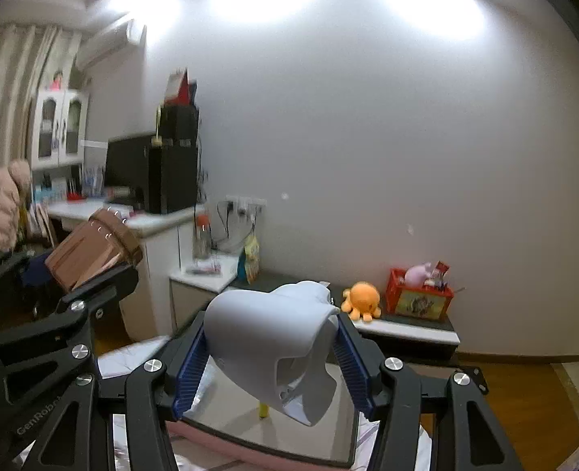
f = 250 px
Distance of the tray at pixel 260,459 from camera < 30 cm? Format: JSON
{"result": true}
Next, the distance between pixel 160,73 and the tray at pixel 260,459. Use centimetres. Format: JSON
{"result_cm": 194.7}
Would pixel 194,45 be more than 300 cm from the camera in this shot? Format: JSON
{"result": false}
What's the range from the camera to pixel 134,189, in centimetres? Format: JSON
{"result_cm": 132.2}
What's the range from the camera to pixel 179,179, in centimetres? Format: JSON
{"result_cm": 118.2}
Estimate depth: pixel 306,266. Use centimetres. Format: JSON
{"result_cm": 136.8}
